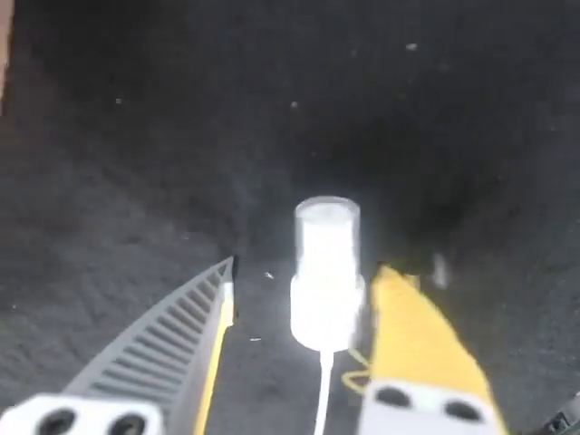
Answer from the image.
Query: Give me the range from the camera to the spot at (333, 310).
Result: about 0.111 metres
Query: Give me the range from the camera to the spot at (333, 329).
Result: about 0.111 metres
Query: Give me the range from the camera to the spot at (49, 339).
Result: about 0.146 metres
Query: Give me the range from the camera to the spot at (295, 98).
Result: about 0.110 metres
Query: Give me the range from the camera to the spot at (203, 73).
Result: about 0.107 metres
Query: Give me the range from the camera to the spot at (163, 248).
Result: about 0.129 metres
